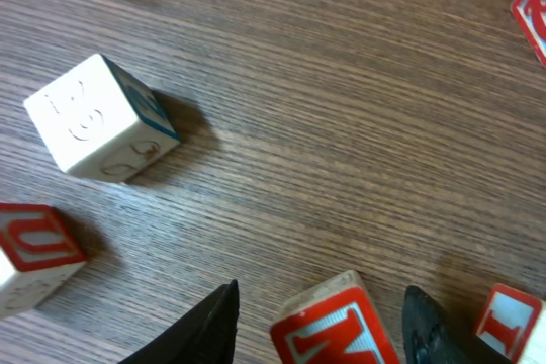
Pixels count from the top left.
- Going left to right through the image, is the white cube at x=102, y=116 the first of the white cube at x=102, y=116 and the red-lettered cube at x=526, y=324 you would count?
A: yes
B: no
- A
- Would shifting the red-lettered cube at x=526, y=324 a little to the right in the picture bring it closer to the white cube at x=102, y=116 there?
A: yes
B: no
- B
